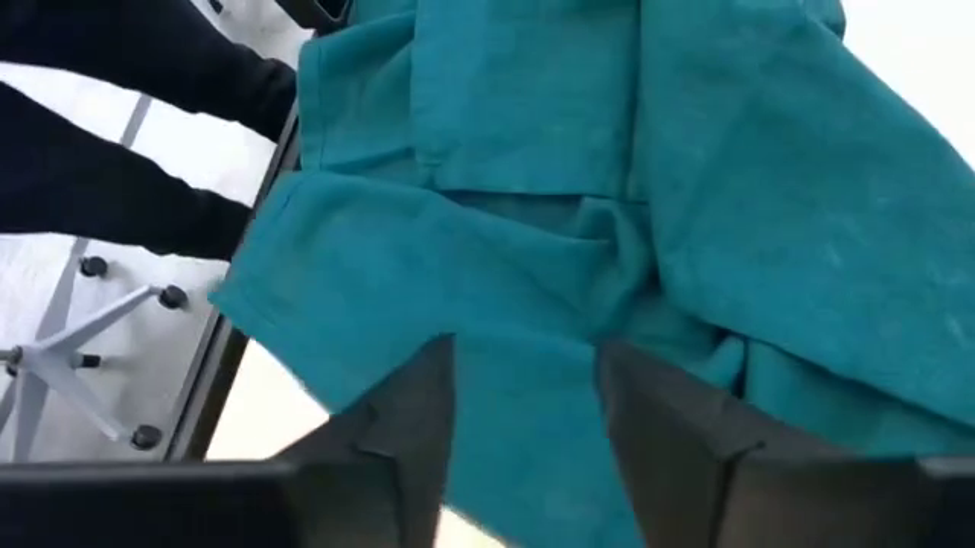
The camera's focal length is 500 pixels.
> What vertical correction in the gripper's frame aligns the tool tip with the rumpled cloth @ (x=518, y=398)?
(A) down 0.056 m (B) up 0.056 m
A
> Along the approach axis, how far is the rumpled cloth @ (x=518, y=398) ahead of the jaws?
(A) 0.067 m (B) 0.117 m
A
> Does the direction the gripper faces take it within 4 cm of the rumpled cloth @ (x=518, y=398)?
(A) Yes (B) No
B
